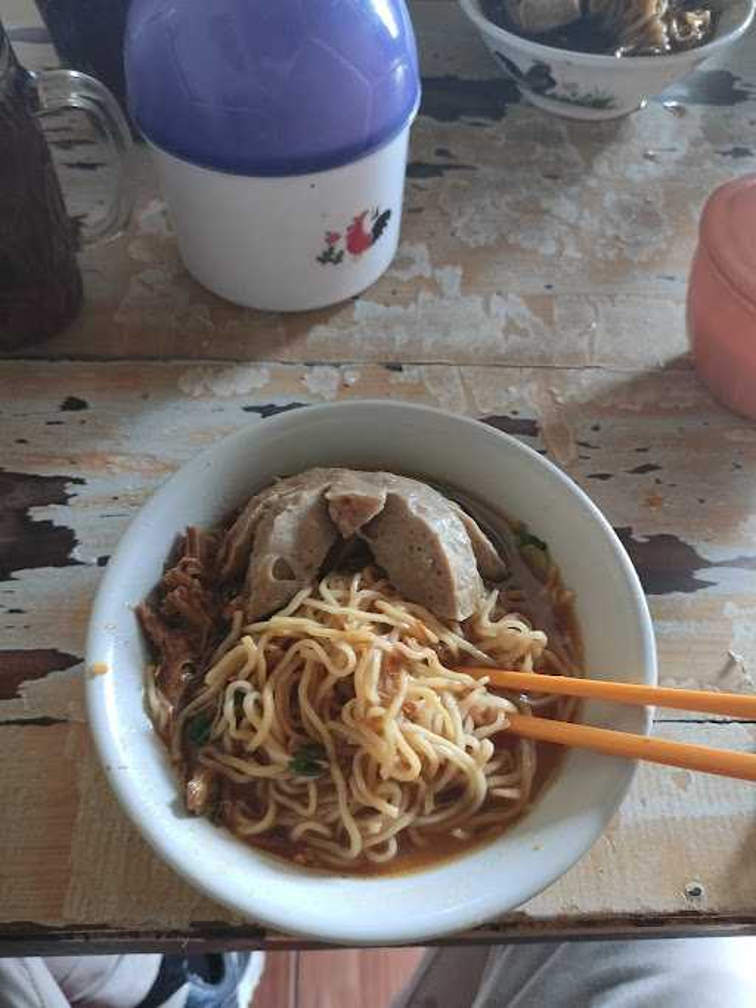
Of the mug handle at (107, 124) and the bowl of noodles at (362, 672), the camera is farther from the mug handle.
Of the point at (614, 137) and the white ceramic bowl at (437, 884), the camera is farther from the point at (614, 137).
Of the point at (42, 484) and the sliced meatball at (425, 549), the camera is farther from the point at (42, 484).
In this image, the depth of the point at (31, 595) is roughly 50.1 cm.
